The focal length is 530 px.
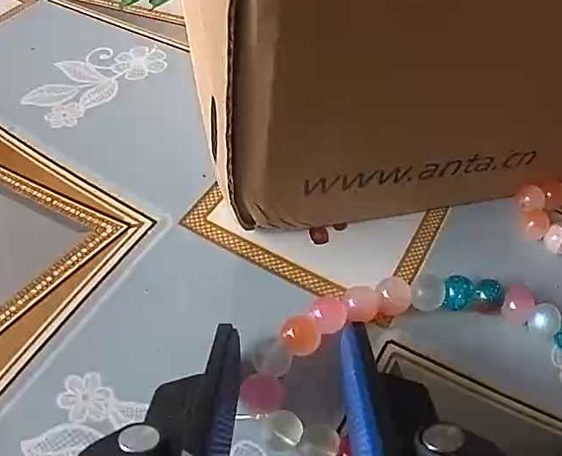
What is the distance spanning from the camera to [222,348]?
0.111 meters

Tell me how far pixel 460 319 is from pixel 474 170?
0.148ft

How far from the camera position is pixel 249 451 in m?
0.120

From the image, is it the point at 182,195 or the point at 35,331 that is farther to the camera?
the point at 182,195

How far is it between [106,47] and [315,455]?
17.7 cm

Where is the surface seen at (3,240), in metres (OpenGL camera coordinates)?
(-0.084, -0.004, -0.146)

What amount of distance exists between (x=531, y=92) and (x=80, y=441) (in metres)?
0.146

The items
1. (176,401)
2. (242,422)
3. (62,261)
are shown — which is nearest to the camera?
(176,401)

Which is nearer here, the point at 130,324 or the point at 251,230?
the point at 130,324

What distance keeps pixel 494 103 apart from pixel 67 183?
0.428ft

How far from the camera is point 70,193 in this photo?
160 millimetres

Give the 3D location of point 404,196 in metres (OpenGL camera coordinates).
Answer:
(0.037, 0.009, -0.156)

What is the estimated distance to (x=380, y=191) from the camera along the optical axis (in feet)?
0.493

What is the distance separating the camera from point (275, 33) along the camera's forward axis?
0.322 ft

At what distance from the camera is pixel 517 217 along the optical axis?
0.557 ft

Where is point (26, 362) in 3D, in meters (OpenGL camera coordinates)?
(-0.067, -0.036, -0.125)

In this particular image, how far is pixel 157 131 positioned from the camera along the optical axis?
0.180 meters

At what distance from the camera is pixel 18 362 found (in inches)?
4.91

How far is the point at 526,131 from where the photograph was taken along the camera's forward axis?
142 millimetres

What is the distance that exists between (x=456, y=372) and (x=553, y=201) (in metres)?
0.075

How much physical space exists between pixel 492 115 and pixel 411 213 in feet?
0.144

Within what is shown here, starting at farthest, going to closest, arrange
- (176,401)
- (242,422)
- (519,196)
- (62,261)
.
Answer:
(519,196) > (62,261) > (242,422) > (176,401)
